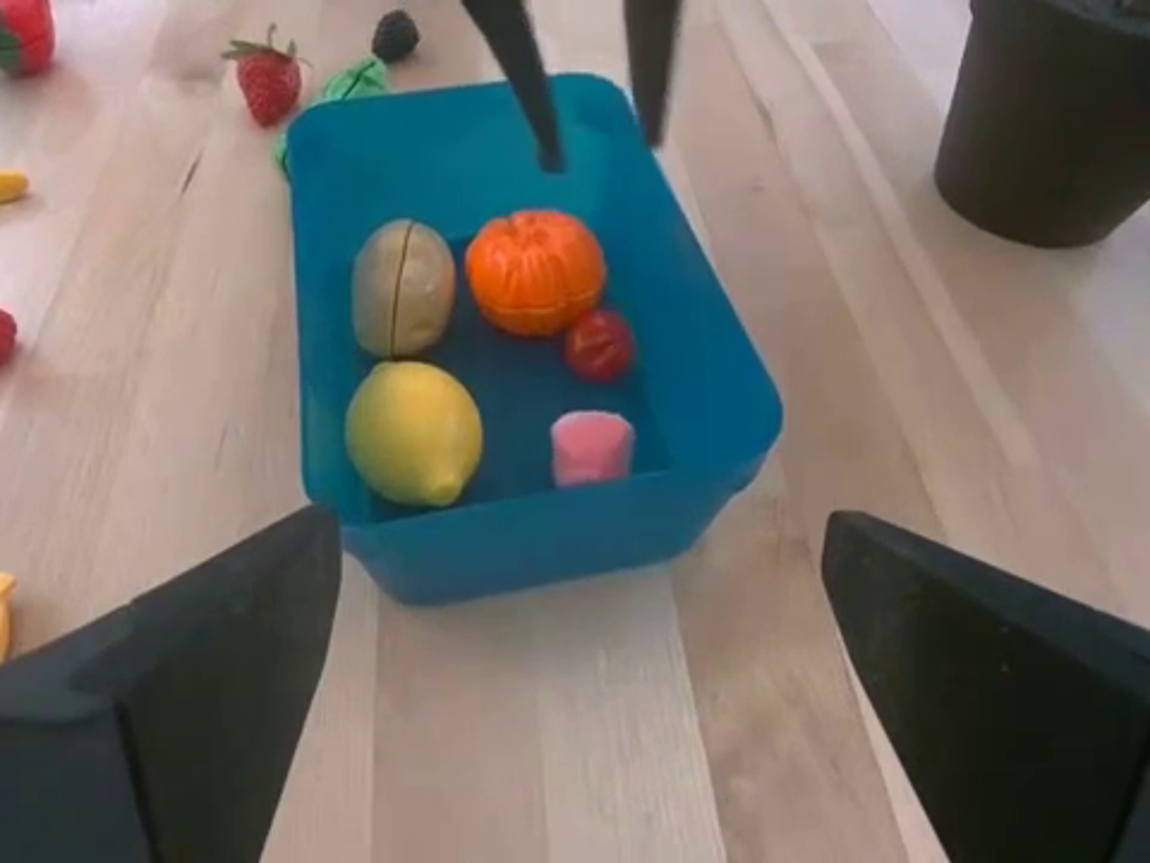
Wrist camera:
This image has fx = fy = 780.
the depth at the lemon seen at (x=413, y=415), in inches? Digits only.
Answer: 9.4
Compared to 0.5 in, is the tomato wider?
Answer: Yes
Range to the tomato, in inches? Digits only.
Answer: 11.2
